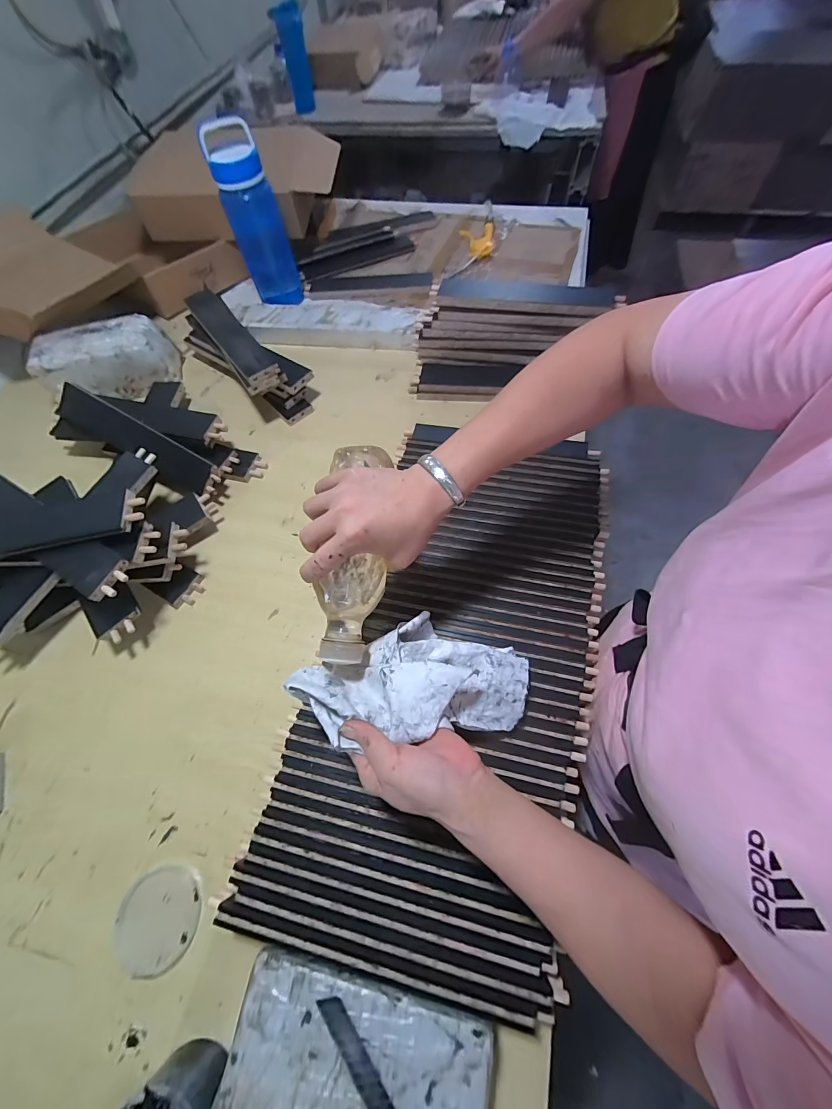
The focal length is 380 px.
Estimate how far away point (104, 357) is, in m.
0.675
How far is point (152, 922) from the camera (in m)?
0.384
